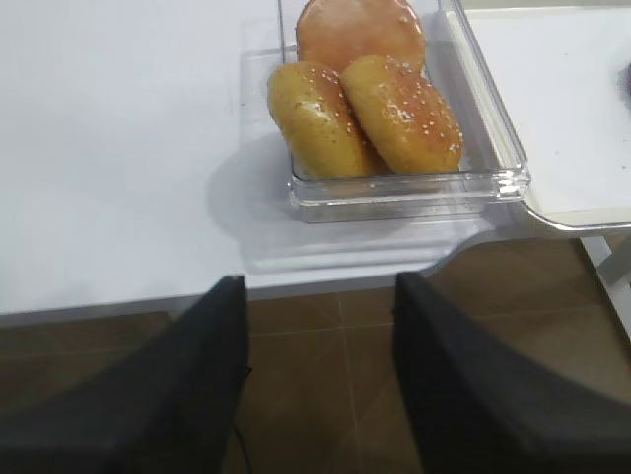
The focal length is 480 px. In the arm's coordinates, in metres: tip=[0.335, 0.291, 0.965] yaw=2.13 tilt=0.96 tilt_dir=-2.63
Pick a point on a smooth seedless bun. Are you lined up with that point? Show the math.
Smooth seedless bun: pixel (360, 33)
Going straight down, the gripper lands at: (302, 429)
Gap right in the picture ≈ 0.039 m
Gap up in the picture ≈ 0.255 m
Picture right, in the arm's axes = (cos(yaw), sin(yaw)) = (cos(2.13), sin(2.13)) = (-0.531, 0.848)
Picture up, in the arm's axes = (-sin(yaw), cos(yaw)) = (-0.848, -0.531)
Move = gap right * picture right + gap up * picture up = 0.039 * (-0.531, 0.848) + 0.255 * (-0.848, -0.531) = (-0.237, -0.102) m
New position = tip + move = (0.335, 0.291) + (-0.237, -0.102) = (0.098, 0.189) m
Distance to move = sqrt((-0.237)^2 + (-0.102)^2) = 0.258 m
Lined up (within 0.02 m)? 0.258 >= 0.02, so no
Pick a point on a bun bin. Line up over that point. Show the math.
Bun bin: pixel (493, 159)
Going straight down, the gripper lands at: (302, 429)
Gap right in the picture ≈ 0.118 m
Gap up in the picture ≈ 0.150 m
Picture right, in the arm's axes = (cos(yaw), sin(yaw)) = (cos(2.13), sin(2.13)) = (-0.531, 0.848)
Picture up, in the arm's axes = (-sin(yaw), cos(yaw)) = (-0.848, -0.531)
Move = gap right * picture right + gap up * picture up = 0.118 * (-0.531, 0.848) + 0.150 * (-0.848, -0.531) = (-0.190, 0.020) m
New position = tip + move = (0.335, 0.291) + (-0.190, 0.020) = (0.145, 0.311) m
Distance to move = sqrt((-0.190)^2 + 0.020^2) = 0.191 m
Already lined up (within 0.02 m)? 0.191 >= 0.02, so no
